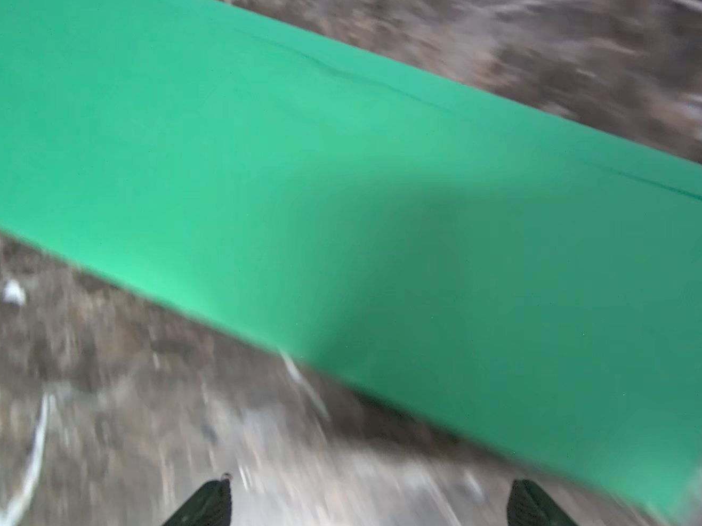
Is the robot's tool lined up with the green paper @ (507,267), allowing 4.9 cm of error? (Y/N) N
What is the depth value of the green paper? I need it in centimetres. 13.2
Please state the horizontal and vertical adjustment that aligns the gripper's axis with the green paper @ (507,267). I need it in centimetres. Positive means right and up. 5.2, 3.7
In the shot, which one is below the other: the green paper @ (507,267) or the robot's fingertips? the robot's fingertips
